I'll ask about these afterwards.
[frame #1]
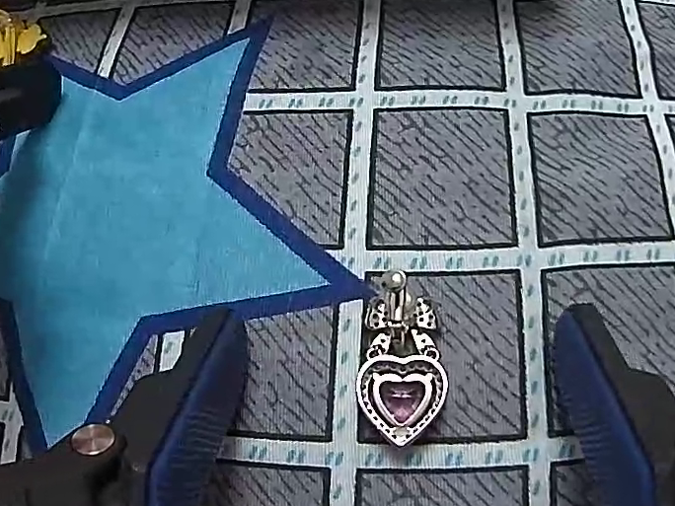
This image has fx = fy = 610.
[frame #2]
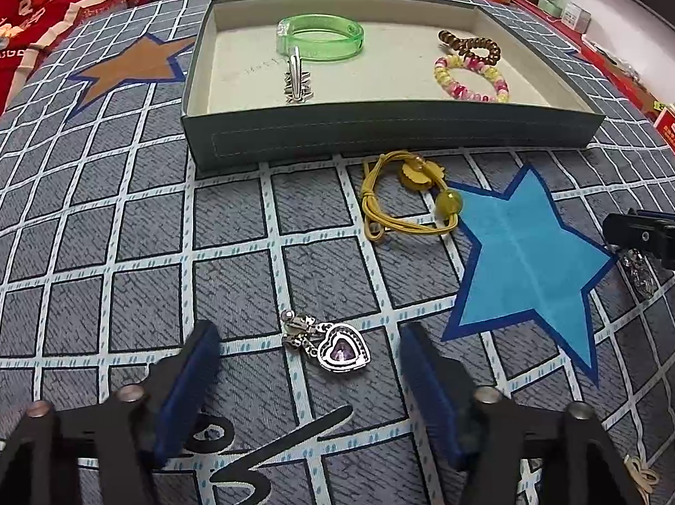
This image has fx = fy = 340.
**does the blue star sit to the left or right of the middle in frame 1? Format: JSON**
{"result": "left"}

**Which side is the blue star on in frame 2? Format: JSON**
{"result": "right"}

